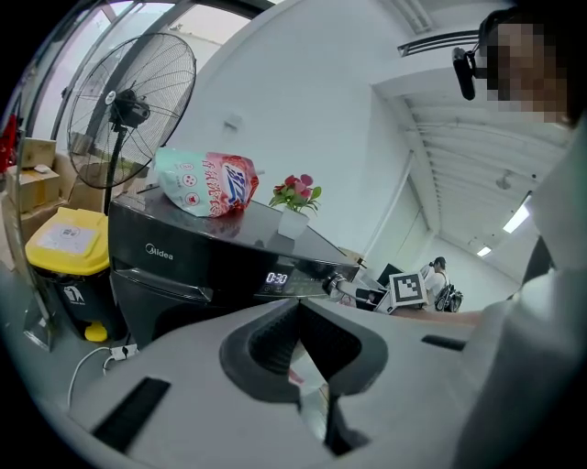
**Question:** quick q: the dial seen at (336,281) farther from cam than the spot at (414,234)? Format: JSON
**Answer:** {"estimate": false}

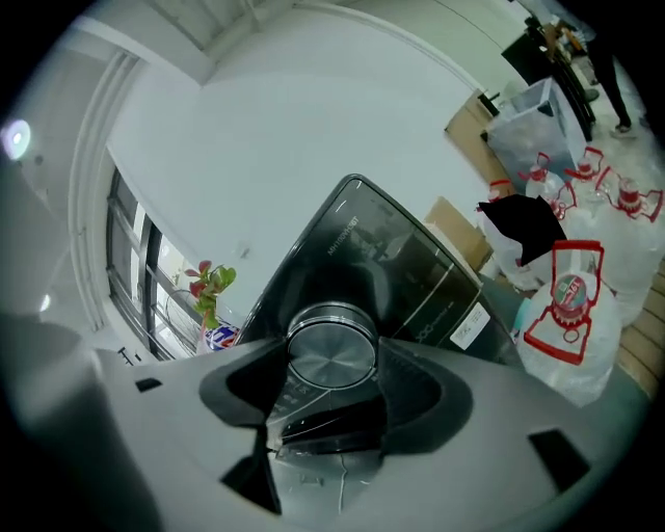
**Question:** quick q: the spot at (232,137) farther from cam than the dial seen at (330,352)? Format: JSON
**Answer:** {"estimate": true}

